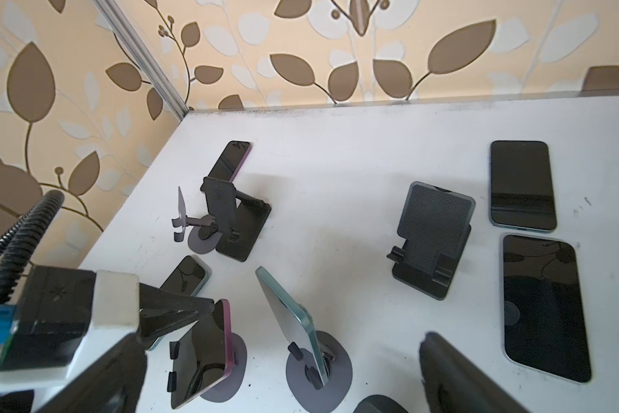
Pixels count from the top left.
Input: How far do I shift left or right to line up with the purple-grey round phone stand seen at (321,400)?
A: right by 50 millimetres
B: left by 50 millimetres
Output: A
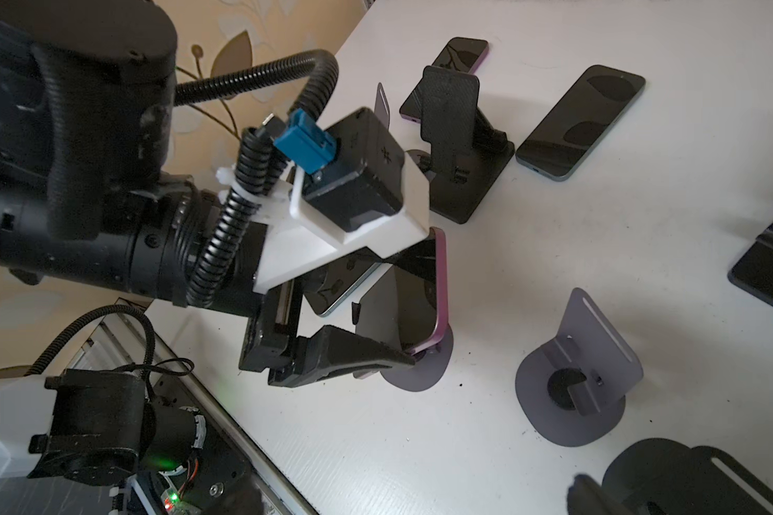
Input: How far do I shift left or right to line up with the black stand seen at (466,143)?
A: right by 54 millimetres
B: left by 54 millimetres
Output: A
